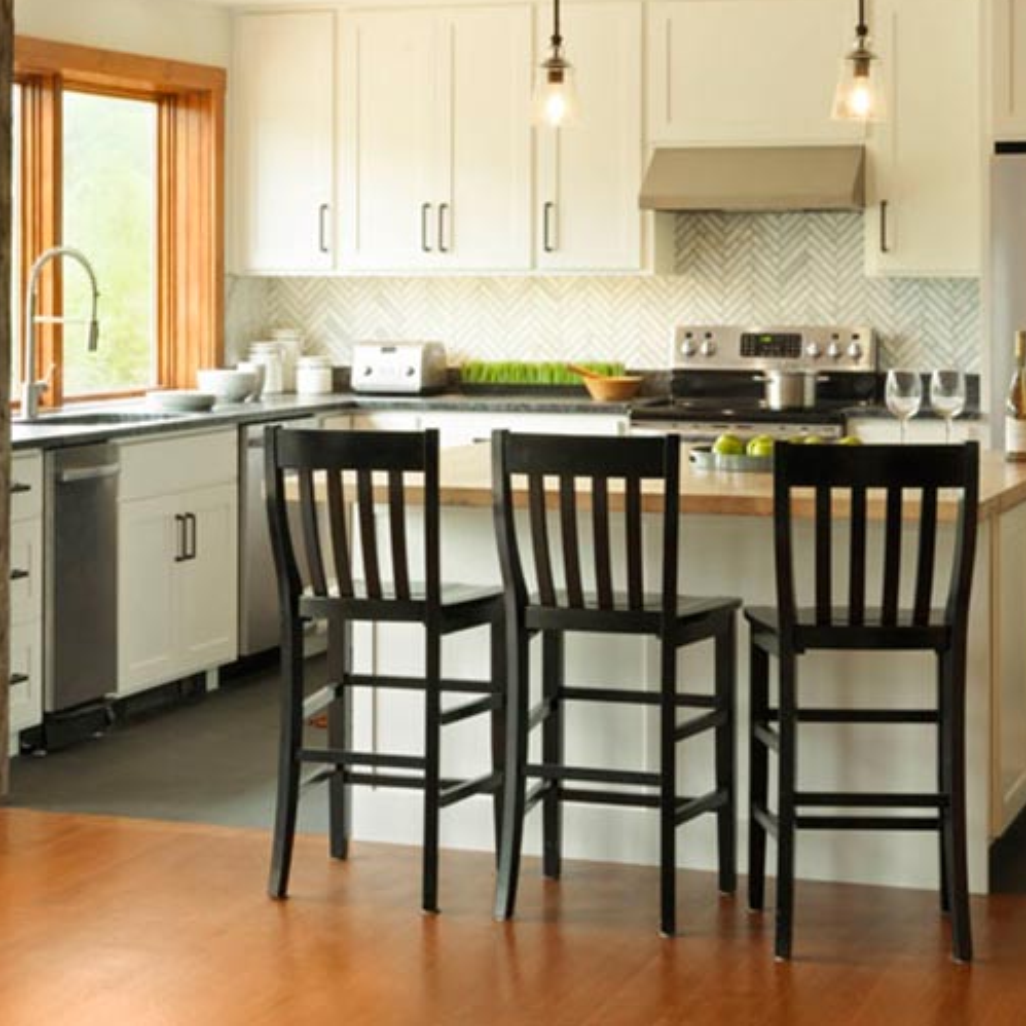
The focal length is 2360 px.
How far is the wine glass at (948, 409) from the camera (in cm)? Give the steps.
Edge pixels: (949, 369), (949, 440)
Physical span ~ 17.7 cm
Span in the image = 440 - 369 = 71 px
Depth = focal length * physical span / span in the image = 2360 * 17.7 / 71 = 588.3 cm
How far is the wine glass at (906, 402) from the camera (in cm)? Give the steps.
Edge pixels: (904, 368), (904, 438)
Physical span ~ 17.8 cm
Span in the image = 438 - 368 = 70 px
Depth = focal length * physical span / span in the image = 2360 * 17.8 / 70 = 600.1 cm
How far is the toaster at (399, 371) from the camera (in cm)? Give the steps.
Edge pixels: (349, 366), (448, 366)
Physical span ~ 36.4 cm
Span in the image = 448 - 349 = 99 px
Depth = focal length * physical span / span in the image = 2360 * 36.4 / 99 = 867.7 cm
